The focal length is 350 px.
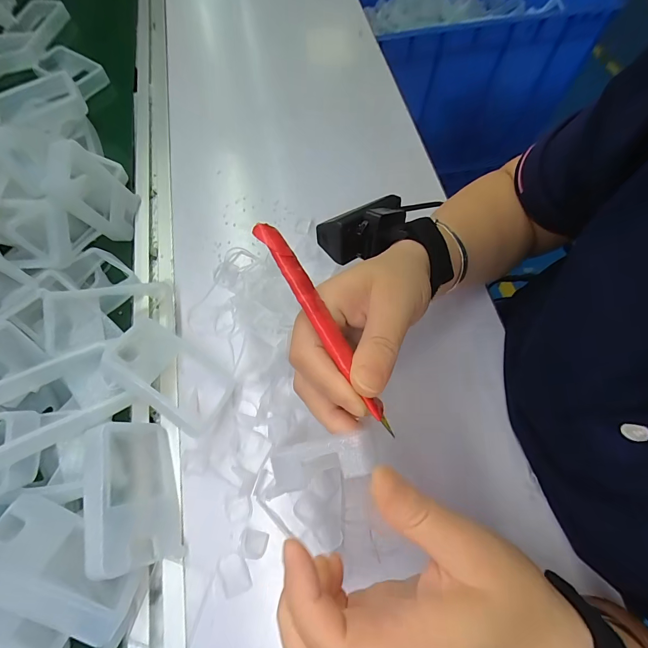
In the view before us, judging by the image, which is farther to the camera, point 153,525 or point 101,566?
point 153,525

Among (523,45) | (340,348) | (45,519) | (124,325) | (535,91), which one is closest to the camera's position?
(340,348)

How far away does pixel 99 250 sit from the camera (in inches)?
12.87

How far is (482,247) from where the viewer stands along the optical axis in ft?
0.91

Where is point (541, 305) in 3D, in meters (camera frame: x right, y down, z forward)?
(0.196, -0.017, 0.311)

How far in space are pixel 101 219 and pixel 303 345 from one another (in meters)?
0.28

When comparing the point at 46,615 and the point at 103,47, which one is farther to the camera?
the point at 103,47

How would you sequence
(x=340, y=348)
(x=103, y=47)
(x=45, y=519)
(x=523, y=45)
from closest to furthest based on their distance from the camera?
(x=340, y=348)
(x=45, y=519)
(x=103, y=47)
(x=523, y=45)

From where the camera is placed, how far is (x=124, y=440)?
0.818 ft

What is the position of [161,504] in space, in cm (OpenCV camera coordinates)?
(-11.8, 13.1, 25.0)

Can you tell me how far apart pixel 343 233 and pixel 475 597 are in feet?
0.69

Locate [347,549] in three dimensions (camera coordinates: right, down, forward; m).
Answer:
(0.017, 0.162, 0.248)

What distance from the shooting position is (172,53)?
86.77 inches

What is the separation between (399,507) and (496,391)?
0.19 meters

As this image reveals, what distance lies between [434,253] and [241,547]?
247 millimetres

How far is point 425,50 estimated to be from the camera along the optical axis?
2.137 feet

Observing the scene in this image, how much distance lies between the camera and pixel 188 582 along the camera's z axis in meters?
0.24

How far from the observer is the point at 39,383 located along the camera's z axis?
25.8 cm

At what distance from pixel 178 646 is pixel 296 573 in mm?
179

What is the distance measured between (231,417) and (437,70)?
0.78 metres

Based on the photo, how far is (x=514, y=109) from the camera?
801mm

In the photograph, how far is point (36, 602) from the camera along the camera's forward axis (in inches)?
7.43

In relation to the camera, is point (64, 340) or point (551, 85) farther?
point (551, 85)
